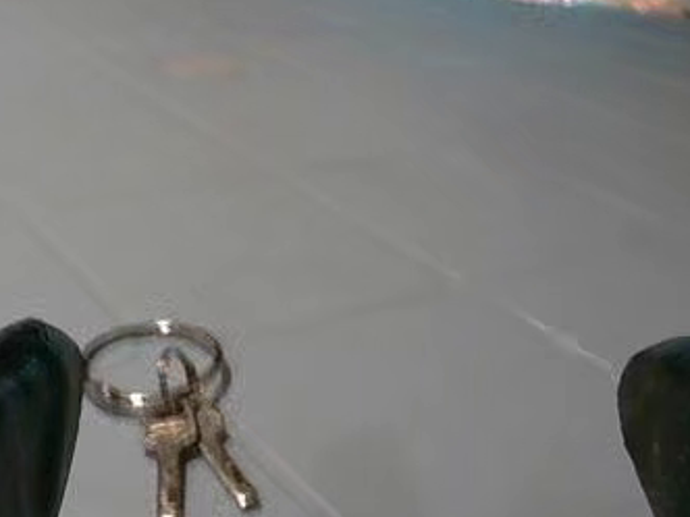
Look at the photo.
**Give the 3D distance separating the keys @ column 167, row 405 and point column 171, row 420. Report lengths in centimetres.**
0.7 centimeters

**How far is point column 487, row 165 away from point column 414, row 389, in centimetres?**
20.2 centimeters

**Now find how far point column 418, row 370 is from point column 466, row 295. Report lengths in centimetres.**
5.6 centimeters

**Say the depth of the keys @ column 167, row 405. Report lengths in centimetres.**
23.2 centimeters

**Say the depth of point column 171, row 420. Report lengths in centimetres.**
22.6 centimeters

**Can you tell how far point column 418, row 370 is from the camera, in centimetres?**
26.4 centimeters

**Point column 414, row 389 — depth, in centimetres?**
25.5 centimeters

